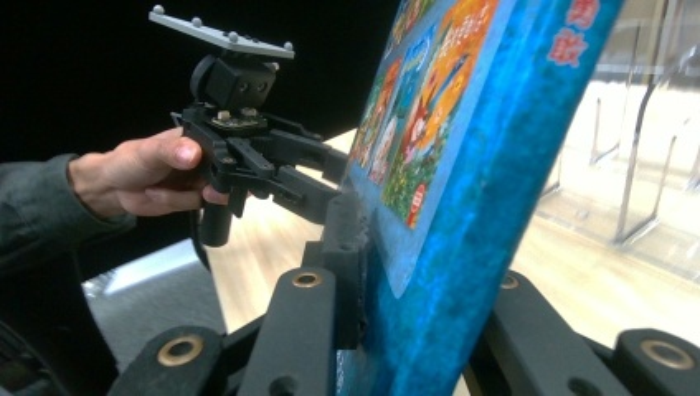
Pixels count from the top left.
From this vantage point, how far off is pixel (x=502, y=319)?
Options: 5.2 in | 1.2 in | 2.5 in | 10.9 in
2.5 in
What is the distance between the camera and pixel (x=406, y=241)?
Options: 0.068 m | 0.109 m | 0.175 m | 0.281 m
0.068 m
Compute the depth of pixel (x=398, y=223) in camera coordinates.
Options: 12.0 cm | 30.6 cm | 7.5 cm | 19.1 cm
7.5 cm
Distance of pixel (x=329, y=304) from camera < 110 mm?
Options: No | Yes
Yes
